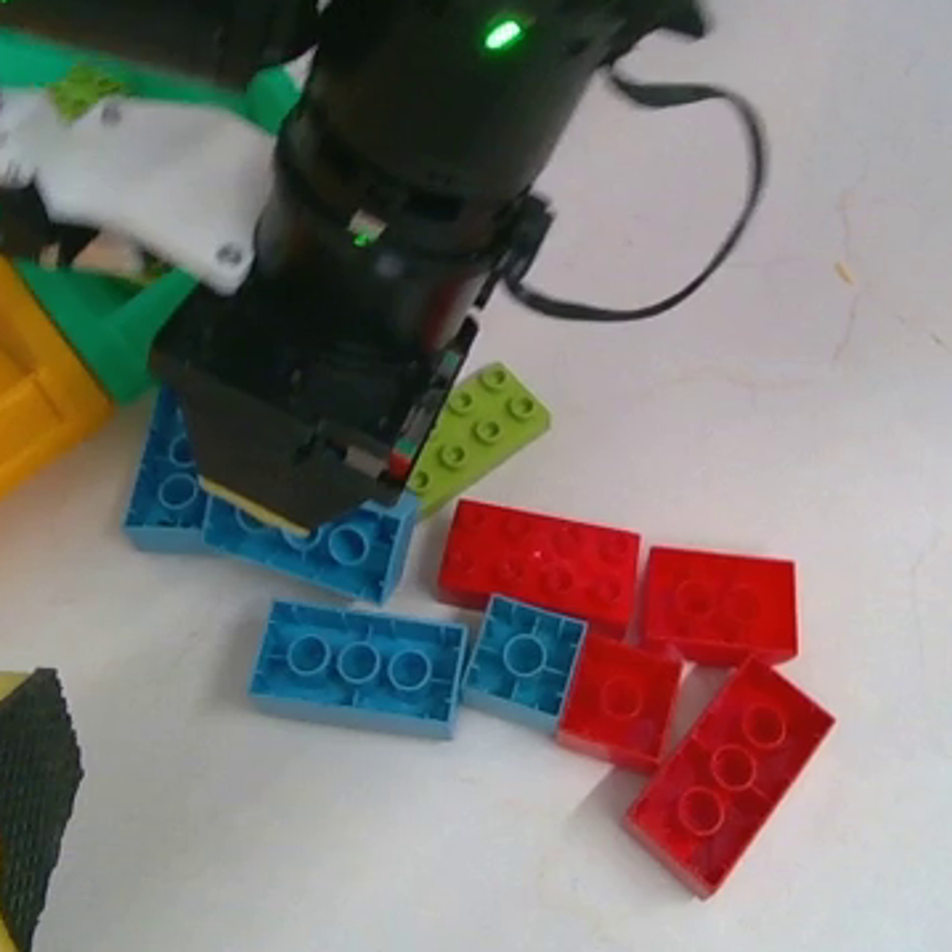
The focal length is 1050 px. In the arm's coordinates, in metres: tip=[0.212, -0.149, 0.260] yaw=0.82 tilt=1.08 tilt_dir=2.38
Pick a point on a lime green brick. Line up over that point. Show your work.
Lime green brick: pixel (486, 422)
Going straight down, the gripper lands: below the image
Offset right in the image ≈ -0.005 m
Offset up in the image ≈ 0.174 m
Image right, in the arm's axes = (cos(yaw), sin(yaw)) = (cos(0.82), sin(0.82)) = (0.682, 0.731)
Image up, in the arm's axes = (-sin(yaw), cos(yaw)) = (-0.731, 0.682)
Move = offset right × image right + offset up × image up = -0.005 × (0.682, 0.731) + 0.174 × (-0.731, 0.682) = (-0.131, 0.115) m
New position = tip + move = (0.212, -0.149) + (-0.131, 0.115) = (0.081, -0.034) m
Length of the move = √((-0.131)² + 0.115²) = 0.174 m
Lined up before moving (within 0.02 m)? 0.174 ≥ 0.02, so no
